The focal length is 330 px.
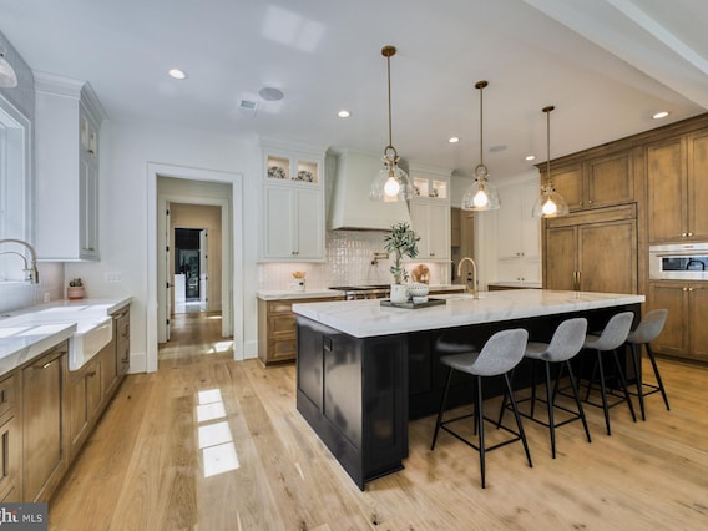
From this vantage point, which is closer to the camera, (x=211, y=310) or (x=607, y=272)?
(x=607, y=272)

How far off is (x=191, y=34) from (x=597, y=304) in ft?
12.5

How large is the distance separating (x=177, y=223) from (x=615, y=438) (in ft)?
25.8

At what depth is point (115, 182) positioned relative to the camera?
12.8 ft

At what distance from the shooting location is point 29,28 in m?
2.40

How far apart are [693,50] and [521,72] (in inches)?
43.2

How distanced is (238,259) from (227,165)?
1260 millimetres

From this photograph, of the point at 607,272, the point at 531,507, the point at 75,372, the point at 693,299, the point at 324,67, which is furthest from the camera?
the point at 607,272

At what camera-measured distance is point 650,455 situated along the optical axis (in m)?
2.10

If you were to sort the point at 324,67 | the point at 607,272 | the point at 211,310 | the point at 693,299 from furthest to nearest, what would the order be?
the point at 211,310
the point at 607,272
the point at 693,299
the point at 324,67

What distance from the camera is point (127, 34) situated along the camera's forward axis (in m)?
2.45

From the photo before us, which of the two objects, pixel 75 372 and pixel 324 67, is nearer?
pixel 75 372

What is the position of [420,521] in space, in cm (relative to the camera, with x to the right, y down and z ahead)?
(32, 124, 159)

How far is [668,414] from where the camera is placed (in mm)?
2657

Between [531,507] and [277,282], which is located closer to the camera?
[531,507]

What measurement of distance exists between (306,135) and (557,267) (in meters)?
4.31

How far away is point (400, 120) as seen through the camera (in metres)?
3.88

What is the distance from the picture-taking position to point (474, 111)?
3654 mm

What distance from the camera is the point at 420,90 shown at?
10.5 feet

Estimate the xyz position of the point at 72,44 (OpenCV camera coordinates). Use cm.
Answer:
(-213, -168, 256)

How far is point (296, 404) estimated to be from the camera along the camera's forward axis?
2.98 m

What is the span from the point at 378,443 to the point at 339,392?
14.5 inches

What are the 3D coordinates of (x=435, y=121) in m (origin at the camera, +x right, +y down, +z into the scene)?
(0.97, -1.71, 3.92)
